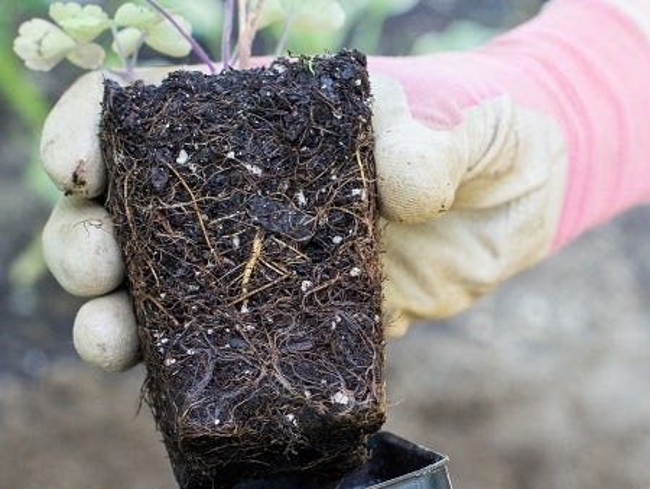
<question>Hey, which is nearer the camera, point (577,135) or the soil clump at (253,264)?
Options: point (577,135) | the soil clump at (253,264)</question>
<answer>the soil clump at (253,264)</answer>
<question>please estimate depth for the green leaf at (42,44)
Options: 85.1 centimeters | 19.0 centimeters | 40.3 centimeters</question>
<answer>40.3 centimeters</answer>
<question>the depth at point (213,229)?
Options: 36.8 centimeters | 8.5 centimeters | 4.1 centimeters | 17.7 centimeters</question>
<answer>36.8 centimeters</answer>
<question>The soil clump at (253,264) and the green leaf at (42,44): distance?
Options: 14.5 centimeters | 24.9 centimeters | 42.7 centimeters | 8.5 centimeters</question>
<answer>8.5 centimeters</answer>
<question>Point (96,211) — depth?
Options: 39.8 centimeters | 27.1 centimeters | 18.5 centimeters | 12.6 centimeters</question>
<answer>39.8 centimeters</answer>
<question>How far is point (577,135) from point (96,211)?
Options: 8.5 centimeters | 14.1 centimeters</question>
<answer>14.1 centimeters</answer>
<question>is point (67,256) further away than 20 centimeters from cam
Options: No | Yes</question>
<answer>Yes</answer>
